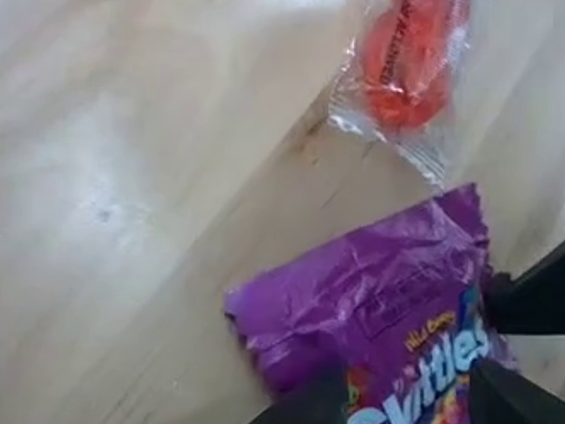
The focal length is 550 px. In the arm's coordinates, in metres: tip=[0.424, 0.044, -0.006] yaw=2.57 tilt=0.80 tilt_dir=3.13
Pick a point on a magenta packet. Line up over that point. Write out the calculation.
Magenta packet: pixel (366, 309)
Spot straight below the gripper: (391, 383)
Error right in the image ≈ -0.007 m
Error up in the image ≈ 0.016 m
Image right, in the arm's axes = (cos(yaw), sin(yaw)) = (cos(2.57), sin(2.57)) = (-0.841, 0.541)
Image up, in the arm's axes = (-sin(yaw), cos(yaw)) = (-0.541, -0.841)
Move = error right × image right + error up × image up = -0.007 × (-0.841, 0.541) + 0.016 × (-0.541, -0.841) = (-0.003, -0.017) m
Goal = tip + move = (0.424, 0.044) + (-0.003, -0.017) = (0.421, 0.027) m
Length of the move = √((-0.003)² + (-0.017)²) = 0.017 m
Lined up already (within 0.02 m)? 0.017 < 0.02, so yes
